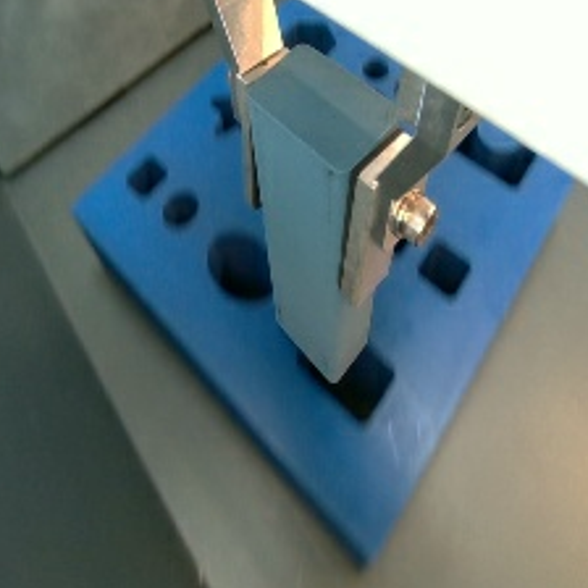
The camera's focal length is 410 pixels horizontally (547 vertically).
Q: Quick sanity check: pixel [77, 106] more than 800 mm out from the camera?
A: No
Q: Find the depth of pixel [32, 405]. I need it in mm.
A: Approx. 183 mm
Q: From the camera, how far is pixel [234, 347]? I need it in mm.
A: Approx. 205 mm
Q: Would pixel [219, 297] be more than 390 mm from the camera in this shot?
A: No
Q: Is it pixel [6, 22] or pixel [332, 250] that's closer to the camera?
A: Pixel [332, 250]
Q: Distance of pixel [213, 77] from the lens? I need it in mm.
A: Approx. 292 mm
